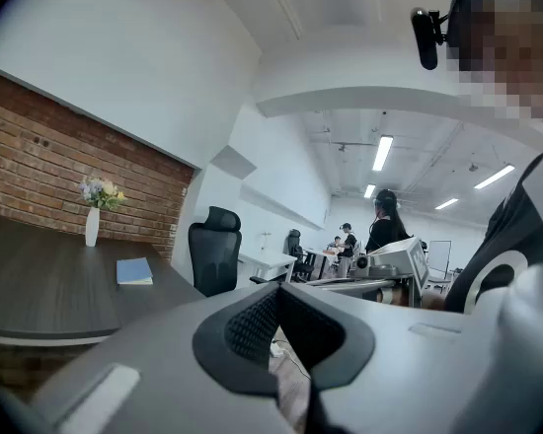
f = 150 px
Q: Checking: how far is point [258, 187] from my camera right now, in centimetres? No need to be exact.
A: Somewhere near 175 centimetres.
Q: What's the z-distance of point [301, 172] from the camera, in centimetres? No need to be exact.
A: I'd say 280 centimetres.
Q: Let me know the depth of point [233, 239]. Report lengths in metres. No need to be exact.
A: Close to 1.25 metres.
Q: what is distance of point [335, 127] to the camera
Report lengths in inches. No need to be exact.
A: The depth is 97 inches.
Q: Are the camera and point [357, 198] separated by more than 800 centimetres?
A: no
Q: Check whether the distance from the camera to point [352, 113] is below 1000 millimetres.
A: no
